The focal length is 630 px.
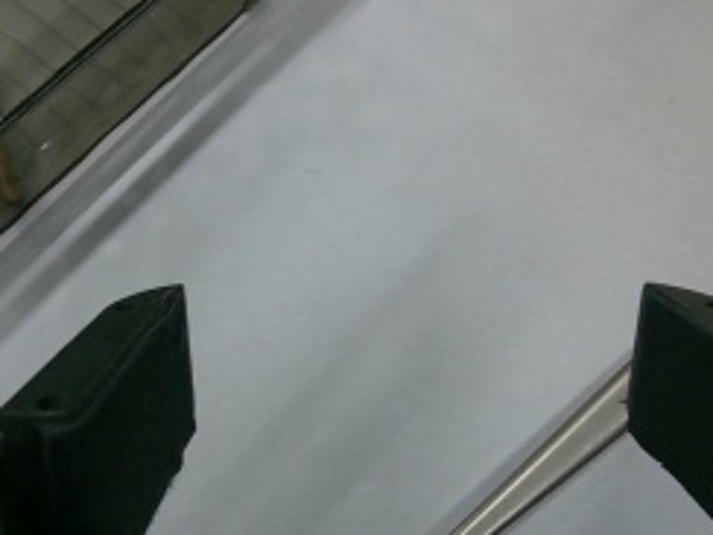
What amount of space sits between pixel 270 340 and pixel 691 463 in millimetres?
108

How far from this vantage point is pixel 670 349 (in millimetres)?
89

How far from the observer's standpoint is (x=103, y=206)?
0.18m

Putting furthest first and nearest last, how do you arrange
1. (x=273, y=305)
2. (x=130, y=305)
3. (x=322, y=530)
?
(x=273, y=305) → (x=322, y=530) → (x=130, y=305)

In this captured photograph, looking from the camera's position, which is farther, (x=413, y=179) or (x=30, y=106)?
(x=413, y=179)

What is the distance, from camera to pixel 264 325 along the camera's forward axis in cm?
17.1

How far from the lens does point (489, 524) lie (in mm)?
151

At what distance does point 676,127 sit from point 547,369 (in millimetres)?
85

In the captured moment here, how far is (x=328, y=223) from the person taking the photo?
0.18 meters

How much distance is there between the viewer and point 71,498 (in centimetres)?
6.4

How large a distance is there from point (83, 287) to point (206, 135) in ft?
0.19

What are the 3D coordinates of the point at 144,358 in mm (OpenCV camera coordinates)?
(-27, 11, 79)

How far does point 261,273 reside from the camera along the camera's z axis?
0.579 feet

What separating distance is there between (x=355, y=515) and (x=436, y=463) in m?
0.02

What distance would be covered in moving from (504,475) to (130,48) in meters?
0.15

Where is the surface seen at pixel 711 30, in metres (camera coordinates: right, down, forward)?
(0.111, -0.074, 0.197)

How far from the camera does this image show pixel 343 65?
7.80 inches

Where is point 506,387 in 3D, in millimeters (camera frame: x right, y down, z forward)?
(39, 31, 163)

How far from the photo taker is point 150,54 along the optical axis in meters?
0.18

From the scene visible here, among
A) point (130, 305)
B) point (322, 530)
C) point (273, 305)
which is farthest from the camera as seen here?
point (273, 305)

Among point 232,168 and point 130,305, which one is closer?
point 130,305

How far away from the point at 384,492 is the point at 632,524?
0.198 ft
